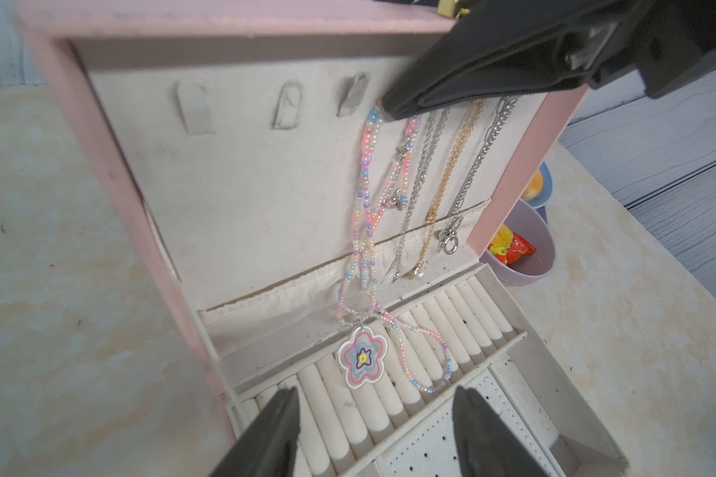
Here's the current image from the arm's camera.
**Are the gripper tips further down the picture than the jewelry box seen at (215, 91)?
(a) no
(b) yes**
(b) yes

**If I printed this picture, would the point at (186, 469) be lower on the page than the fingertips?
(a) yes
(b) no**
(a) yes

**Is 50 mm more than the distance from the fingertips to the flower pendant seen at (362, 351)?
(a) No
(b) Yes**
(a) No

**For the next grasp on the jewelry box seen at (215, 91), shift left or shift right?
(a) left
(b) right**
(a) left

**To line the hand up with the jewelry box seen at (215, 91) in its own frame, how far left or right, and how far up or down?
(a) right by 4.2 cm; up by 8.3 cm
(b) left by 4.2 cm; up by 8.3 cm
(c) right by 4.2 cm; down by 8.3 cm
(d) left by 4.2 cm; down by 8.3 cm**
(b) left by 4.2 cm; up by 8.3 cm

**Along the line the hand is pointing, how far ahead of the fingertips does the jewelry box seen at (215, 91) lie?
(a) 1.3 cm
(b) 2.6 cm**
(b) 2.6 cm

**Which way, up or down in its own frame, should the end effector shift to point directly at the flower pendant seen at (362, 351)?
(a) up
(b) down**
(b) down

